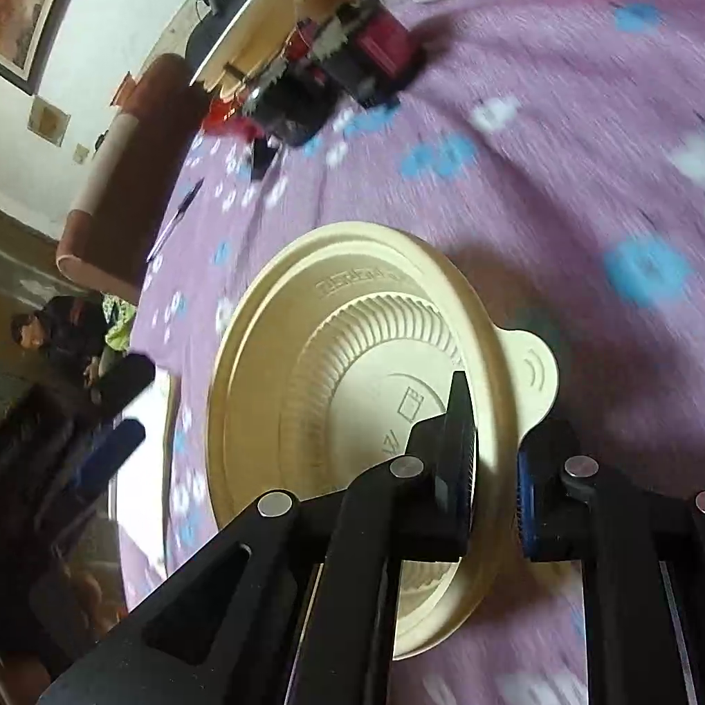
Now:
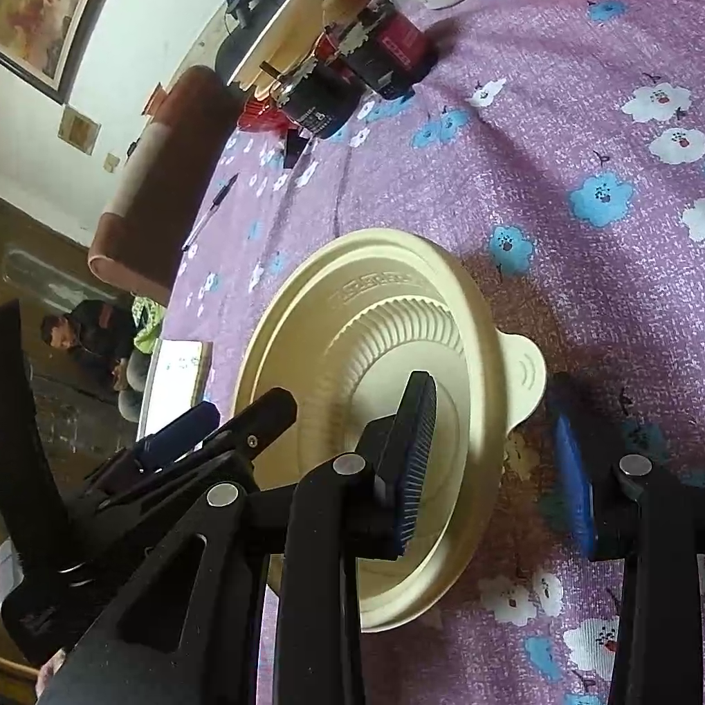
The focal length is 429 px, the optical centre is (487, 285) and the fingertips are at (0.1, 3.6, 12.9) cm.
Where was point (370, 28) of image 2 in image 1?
[350, 27]
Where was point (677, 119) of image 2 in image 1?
out of view
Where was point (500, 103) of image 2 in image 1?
[512, 132]
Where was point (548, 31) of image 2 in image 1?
[568, 41]
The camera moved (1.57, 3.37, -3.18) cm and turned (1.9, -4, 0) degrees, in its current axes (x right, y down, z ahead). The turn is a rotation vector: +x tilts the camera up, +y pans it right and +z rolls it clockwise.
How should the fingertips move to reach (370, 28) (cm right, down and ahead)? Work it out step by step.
In image 1: (350, 27)
Lens distortion: too large to triangulate
Depth by eye ≈ 24.5 cm
Right of the camera ≈ -8.0 cm
Down from the camera ≈ -17.5 cm
Offset = (right, down, depth) - fingertips = (-8.0, -17.5, 24.5) - (0.1, 3.6, 12.9) = (-8.1, -21.1, 11.6) cm
If I closed now, would that point be between the fingertips? no
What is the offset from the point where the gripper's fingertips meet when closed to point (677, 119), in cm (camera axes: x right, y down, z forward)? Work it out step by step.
In image 1: out of view, so can't triangulate
Depth by eye ≈ 14.9 cm
Right of the camera ≈ 7.5 cm
Down from the camera ≈ -6.6 cm
Offset = (right, down, depth) - fingertips = (7.5, -6.6, 14.9) - (0.1, 3.6, 12.9) = (7.4, -10.2, 2.0) cm
If I closed now, would that point be between the fingertips? no
